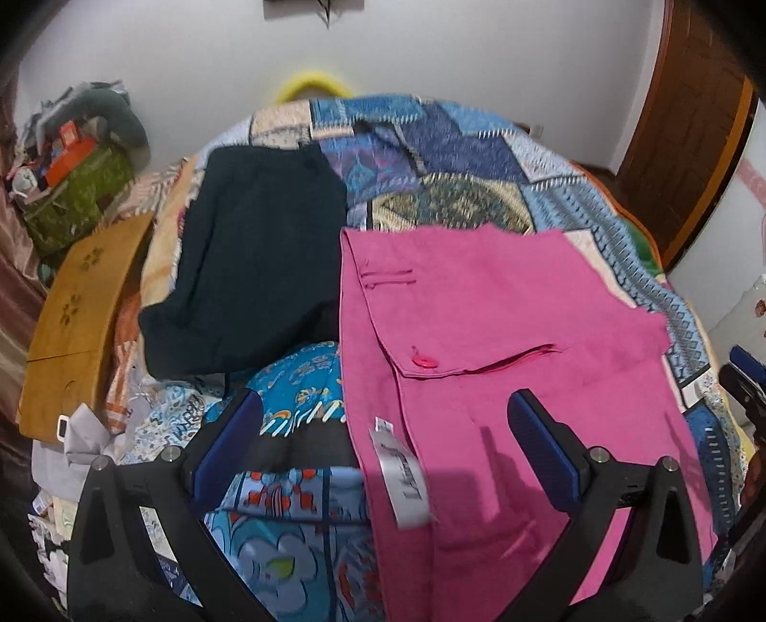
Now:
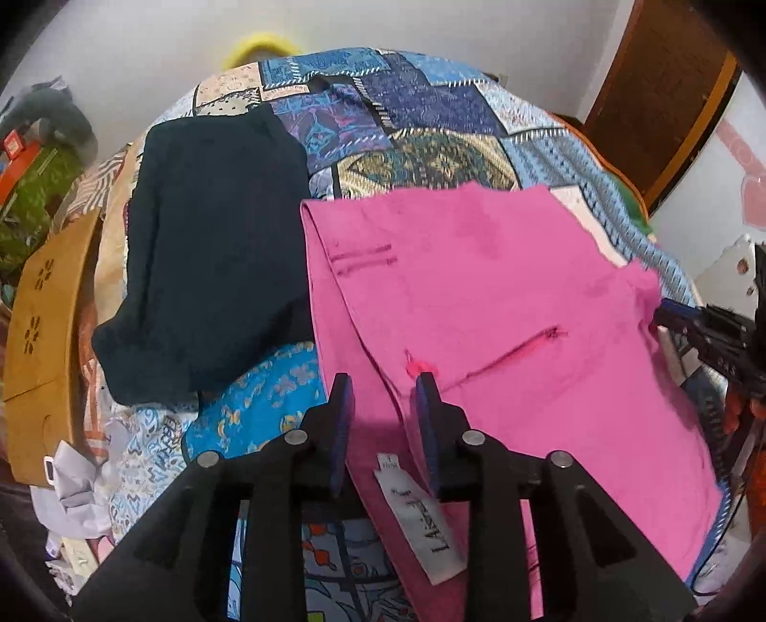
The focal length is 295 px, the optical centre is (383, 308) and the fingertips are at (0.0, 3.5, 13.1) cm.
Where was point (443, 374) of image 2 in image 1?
[443, 367]
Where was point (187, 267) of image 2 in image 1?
[235, 271]
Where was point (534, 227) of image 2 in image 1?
[539, 264]
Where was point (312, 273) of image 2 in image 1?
[344, 286]
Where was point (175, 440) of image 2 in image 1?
[196, 418]
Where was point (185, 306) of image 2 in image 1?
[229, 303]
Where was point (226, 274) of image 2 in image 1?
[268, 280]
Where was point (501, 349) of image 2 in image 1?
[498, 356]
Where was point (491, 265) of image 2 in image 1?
[499, 293]
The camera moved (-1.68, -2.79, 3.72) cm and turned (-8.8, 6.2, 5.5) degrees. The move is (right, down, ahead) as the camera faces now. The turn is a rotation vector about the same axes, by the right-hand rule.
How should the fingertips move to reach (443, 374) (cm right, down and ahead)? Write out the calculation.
Match in image 1: (443, 367)
Lens distortion: small
Without the rotation = (443, 367) rotated by (8.8, -6.2, -5.5) degrees = (413, 316)
Disparity in y = 316 − 374 = -58 px
Pixels from centre = 316 − 308 = 8 px
Depth = (focal length × move down − pixels from centre × move ahead) ÷ disparity = (295 × (-2.79) − 8 × 3.72) ÷ (-58) = (-823.05 − 29.76) ÷ (-58) = -852.81 ÷ (-58) = 14.7 cm
Right of the camera ≈ 3.1 cm
Down from the camera ≈ 3.4 cm
From the fingertips = (right, down, depth) − fingertips = (3.1, 3.4, 14.7) − (0.0, 3.5, 13.1) = (3.1, -0.1, 1.6) cm
Between the fingers? no
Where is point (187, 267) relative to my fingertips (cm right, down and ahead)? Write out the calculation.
Match in image 1: (235, 271)
Lens distortion: too large to triangulate
Estimated depth ≈ 21.3 cm
Right of the camera ≈ -17.1 cm
Down from the camera ≈ -3.6 cm
From the fingertips = (right, down, depth) − fingertips = (-17.1, -3.6, 21.3) − (0.0, 3.5, 13.1) = (-17.1, -7.1, 8.2) cm
Between the fingers? no
